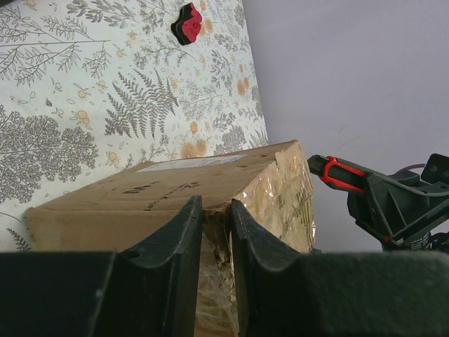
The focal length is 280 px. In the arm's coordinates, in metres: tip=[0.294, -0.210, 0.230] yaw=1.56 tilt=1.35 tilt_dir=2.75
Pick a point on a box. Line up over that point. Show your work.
Box: at (114, 212)
Spot straight below the gripper: (126, 211)
Offset right in the image ≈ -0.005 m
Offset up in the image ≈ -0.001 m
Image right, in the arm's axes = (cos(yaw), sin(yaw)) = (cos(1.56), sin(1.56)) = (0.011, 1.000)
Image up, in the arm's axes = (-sin(yaw), cos(yaw)) = (-1.000, 0.011)
Move = offset right × image right + offset up × image up = -0.005 × (0.011, 1.000) + (-0.001) × (-1.000, 0.011) = (0.001, -0.005) m
New position = tip + move = (0.294, -0.210) + (0.001, -0.005) = (0.295, -0.215) m
Length of the move = √(0.001² + (-0.005)²) = 0.005 m
Lined up before the move (within 0.02 m)? 0.005 < 0.02, so yes
